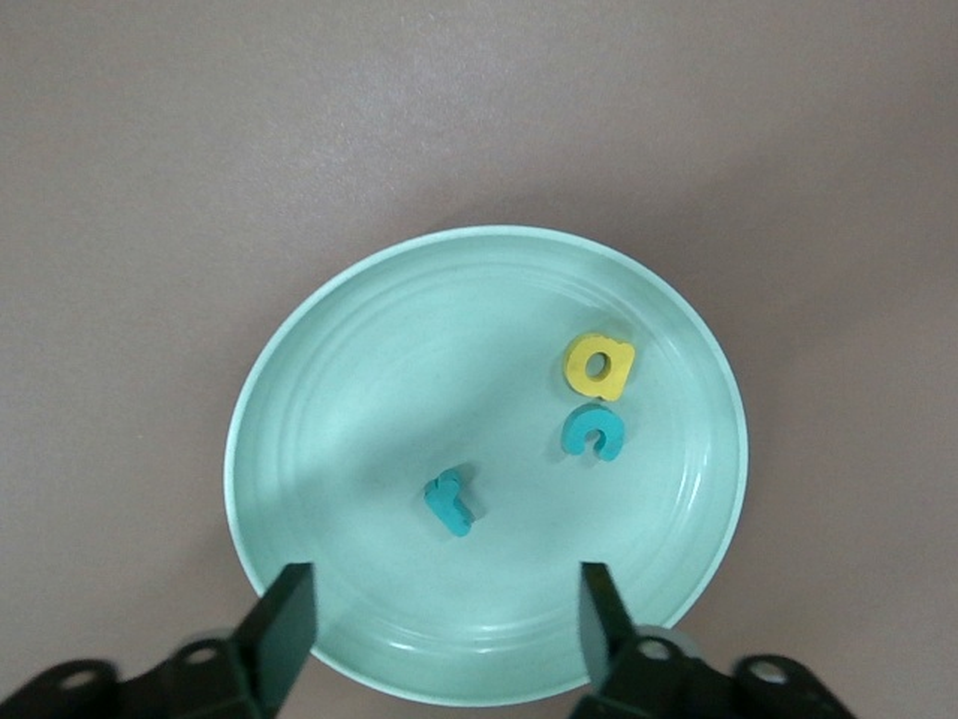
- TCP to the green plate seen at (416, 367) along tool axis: 7 centimetres.
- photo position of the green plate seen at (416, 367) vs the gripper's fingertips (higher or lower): Higher.
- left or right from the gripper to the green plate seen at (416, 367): Left.
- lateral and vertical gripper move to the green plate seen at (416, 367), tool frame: Left: 2 centimetres, then up: 6 centimetres.
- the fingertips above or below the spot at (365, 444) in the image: Below.
